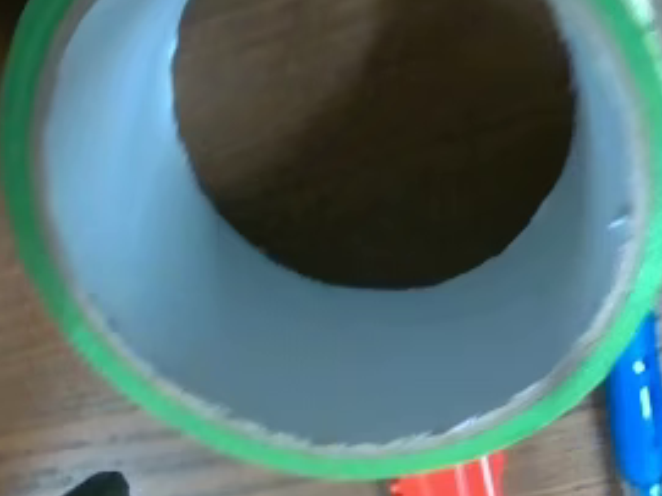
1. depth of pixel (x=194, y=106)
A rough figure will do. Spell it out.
six inches
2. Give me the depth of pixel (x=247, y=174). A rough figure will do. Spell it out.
six inches
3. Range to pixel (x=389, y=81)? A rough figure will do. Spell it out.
six inches
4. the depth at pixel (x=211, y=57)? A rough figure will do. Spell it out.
six inches
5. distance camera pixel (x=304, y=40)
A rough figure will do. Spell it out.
six inches
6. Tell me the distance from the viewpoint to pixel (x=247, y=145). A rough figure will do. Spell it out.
six inches
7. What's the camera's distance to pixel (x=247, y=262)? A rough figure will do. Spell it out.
six inches
